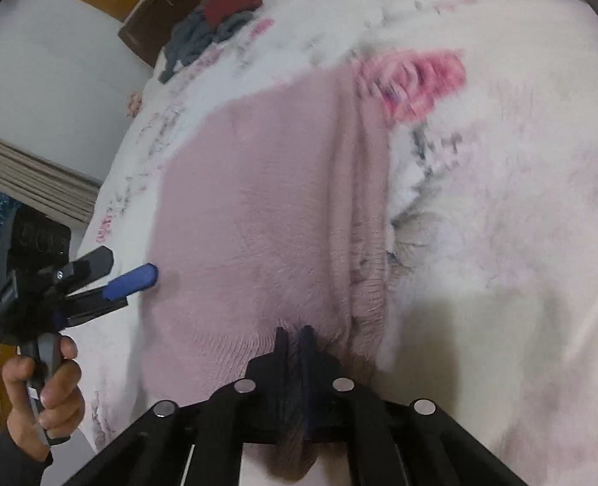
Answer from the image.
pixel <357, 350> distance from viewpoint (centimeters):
12
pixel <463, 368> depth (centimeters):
9
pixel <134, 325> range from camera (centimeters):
32
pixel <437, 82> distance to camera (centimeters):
14
